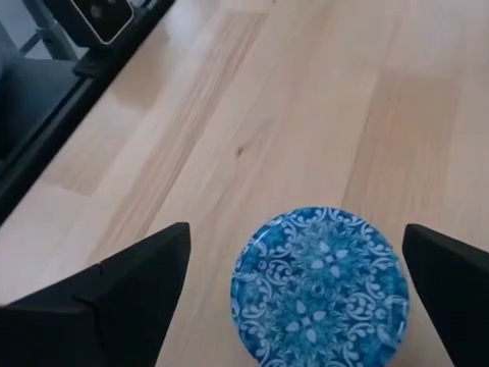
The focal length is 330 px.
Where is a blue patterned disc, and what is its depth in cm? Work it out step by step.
Location: (321, 287)
Edges: (231, 286), (408, 286)
Size in the image = 408 - 231 = 177 px
Actual size ≈ 6.0 cm
Depth = focal length · actual size / size in the image = 330 · 6.0 / 177 = 11.2 cm
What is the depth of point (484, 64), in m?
0.201
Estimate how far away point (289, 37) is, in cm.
24.1
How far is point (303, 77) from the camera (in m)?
0.218
